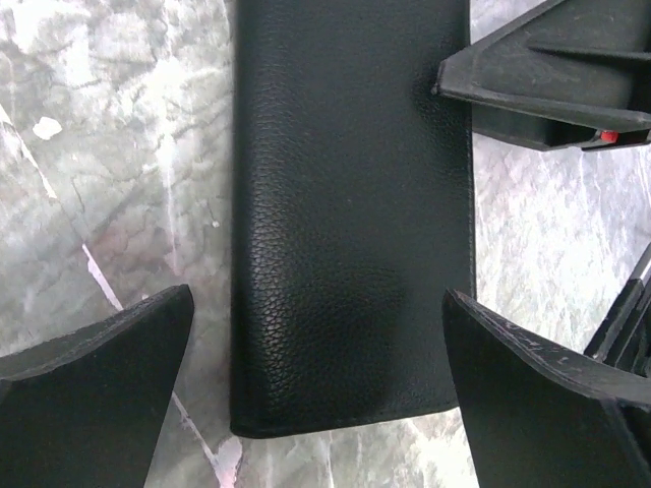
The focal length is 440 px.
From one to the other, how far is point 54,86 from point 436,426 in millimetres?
218

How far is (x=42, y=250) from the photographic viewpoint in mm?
132

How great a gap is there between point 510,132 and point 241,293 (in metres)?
0.168

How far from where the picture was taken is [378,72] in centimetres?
18.3

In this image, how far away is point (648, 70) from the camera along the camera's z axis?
163mm

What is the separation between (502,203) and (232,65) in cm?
18.6

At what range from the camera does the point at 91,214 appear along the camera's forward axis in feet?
0.462

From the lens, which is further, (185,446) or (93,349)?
(185,446)

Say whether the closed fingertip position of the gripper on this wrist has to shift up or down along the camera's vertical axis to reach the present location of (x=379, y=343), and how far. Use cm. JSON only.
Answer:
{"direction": "down", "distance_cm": 2.0}

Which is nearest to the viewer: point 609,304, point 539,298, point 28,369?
point 28,369

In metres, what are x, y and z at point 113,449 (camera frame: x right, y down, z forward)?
(-0.048, 0.047, 0.099)

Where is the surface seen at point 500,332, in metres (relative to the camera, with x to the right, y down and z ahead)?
(0.041, 0.021, 0.101)

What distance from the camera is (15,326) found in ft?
0.415

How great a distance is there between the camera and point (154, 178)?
0.154 m

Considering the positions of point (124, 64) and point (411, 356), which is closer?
point (124, 64)

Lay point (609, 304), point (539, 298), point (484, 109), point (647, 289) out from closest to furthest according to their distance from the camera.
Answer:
1. point (484, 109)
2. point (539, 298)
3. point (609, 304)
4. point (647, 289)

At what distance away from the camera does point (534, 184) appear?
301 millimetres

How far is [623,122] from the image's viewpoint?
16.4 centimetres

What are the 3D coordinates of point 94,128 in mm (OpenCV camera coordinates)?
(-76, -38, 144)

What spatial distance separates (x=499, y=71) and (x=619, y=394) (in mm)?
144

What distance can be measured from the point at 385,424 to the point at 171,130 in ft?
0.510

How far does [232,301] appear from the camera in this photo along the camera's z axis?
16.0 cm

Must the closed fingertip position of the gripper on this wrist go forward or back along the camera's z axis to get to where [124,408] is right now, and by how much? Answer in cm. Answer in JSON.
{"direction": "back", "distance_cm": 4.5}

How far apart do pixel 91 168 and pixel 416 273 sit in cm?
12.6

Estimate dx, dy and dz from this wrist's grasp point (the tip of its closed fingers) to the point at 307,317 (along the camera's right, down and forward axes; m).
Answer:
(-0.003, 0.008, 0.009)

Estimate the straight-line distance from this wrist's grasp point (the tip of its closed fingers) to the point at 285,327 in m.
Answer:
0.016

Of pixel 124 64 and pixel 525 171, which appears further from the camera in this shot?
pixel 525 171
